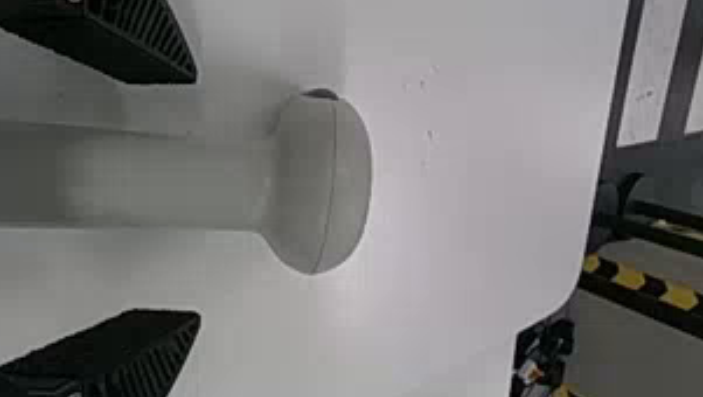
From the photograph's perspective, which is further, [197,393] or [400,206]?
[400,206]

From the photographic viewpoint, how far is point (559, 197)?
0.40 meters

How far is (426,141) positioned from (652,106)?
233.8 cm

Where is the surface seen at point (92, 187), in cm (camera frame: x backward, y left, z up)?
(-16.9, 8.5, 0.3)

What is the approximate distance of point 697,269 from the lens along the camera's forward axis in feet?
6.42

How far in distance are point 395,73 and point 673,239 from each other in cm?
195.0

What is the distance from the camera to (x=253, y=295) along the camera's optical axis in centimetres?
25.1

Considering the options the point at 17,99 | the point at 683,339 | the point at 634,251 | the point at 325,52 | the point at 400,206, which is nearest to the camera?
the point at 17,99

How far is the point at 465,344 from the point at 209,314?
215 mm

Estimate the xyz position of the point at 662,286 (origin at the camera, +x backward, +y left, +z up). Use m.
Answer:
(-1.896, -1.195, -0.338)

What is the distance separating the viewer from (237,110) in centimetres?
22.0

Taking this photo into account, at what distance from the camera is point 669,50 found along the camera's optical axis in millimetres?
2146

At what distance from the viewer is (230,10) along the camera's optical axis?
0.675 ft

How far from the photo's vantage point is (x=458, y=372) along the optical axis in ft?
1.50

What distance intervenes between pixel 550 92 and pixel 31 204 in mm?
319

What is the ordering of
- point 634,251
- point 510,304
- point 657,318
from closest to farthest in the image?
point 510,304, point 657,318, point 634,251

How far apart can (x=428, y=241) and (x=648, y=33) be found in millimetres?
2143

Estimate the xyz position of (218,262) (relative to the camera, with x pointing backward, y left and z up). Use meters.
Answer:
(-0.235, 0.061, -0.029)

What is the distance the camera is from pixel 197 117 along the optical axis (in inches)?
8.27

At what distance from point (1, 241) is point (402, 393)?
0.26 metres

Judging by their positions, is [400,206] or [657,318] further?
[657,318]

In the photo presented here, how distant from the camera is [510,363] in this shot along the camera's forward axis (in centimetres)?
51.7

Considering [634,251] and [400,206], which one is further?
[634,251]
